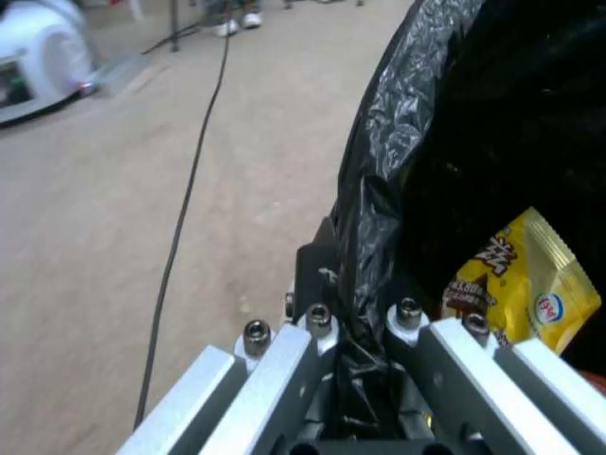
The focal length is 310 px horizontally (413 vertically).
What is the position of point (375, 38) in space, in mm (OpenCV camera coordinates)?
(301, -597, 1267)

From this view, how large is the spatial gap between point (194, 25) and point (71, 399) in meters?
1.475

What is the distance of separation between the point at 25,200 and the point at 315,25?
46.93 inches

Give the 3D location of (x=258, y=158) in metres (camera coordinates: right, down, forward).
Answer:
(-0.111, -0.134, 0.772)

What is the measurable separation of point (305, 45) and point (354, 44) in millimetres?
202

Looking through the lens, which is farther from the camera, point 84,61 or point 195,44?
point 195,44

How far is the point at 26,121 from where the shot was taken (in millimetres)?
1027

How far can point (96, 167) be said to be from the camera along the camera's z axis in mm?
816

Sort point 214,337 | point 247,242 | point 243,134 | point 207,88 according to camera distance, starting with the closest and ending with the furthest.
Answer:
point 214,337, point 247,242, point 243,134, point 207,88

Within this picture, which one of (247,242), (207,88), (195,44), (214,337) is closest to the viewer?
(214,337)

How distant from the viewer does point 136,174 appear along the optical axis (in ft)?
2.551

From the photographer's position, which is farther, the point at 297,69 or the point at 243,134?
the point at 297,69

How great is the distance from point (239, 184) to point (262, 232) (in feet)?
0.495

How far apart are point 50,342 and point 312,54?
1.058 meters

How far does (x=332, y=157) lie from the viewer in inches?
29.51

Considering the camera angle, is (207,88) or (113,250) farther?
(207,88)

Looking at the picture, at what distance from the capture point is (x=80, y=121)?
0.994m

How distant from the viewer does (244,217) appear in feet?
2.102

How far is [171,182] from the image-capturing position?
2.430 feet

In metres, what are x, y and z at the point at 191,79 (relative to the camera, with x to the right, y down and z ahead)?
(-0.412, -0.418, 1.134)

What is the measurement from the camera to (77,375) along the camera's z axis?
45.2 cm

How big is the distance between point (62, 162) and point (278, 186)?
635 millimetres

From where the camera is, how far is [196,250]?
23.28 inches
